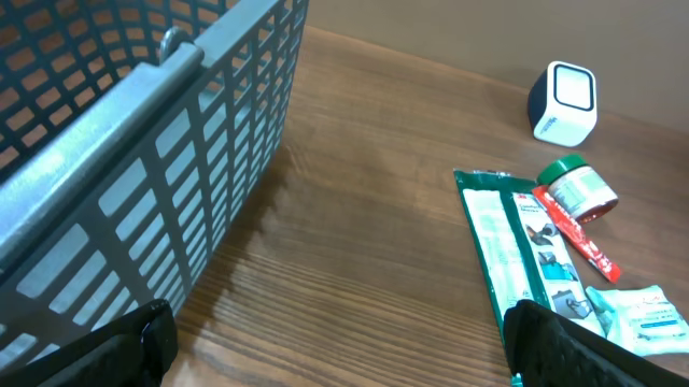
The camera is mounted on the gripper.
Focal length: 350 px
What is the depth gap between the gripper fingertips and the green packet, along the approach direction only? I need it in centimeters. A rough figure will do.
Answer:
27 centimeters.
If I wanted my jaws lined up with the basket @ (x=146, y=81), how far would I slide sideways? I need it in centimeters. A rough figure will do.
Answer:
8 centimeters left.
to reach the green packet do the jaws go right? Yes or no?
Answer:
Yes.
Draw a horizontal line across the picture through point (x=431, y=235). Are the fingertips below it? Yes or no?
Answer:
Yes.
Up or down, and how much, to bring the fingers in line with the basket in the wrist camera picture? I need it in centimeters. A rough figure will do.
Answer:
5 centimeters up.
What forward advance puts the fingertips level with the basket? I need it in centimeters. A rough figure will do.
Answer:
7 centimeters.
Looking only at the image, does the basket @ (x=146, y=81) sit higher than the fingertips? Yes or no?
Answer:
Yes.
